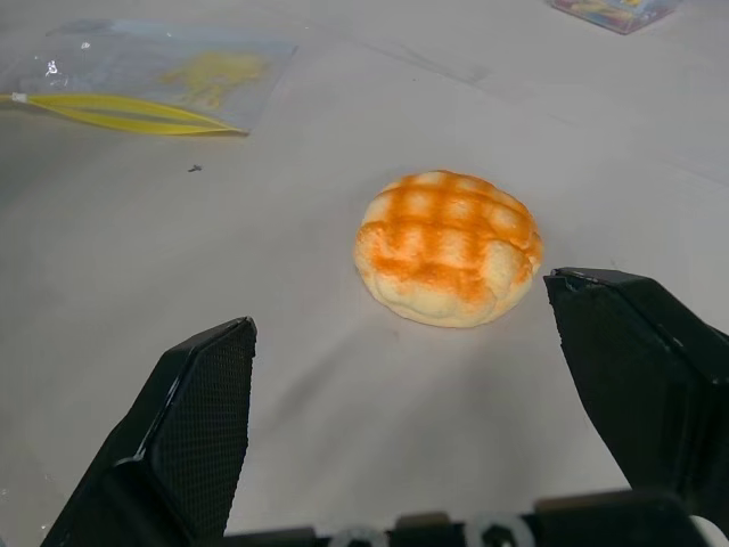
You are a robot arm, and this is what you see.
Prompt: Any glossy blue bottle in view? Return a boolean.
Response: False

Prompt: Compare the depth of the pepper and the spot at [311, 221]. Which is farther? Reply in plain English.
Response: The camera can't see the pepper from here.

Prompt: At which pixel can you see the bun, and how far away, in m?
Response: [447, 245], 0.204 meters

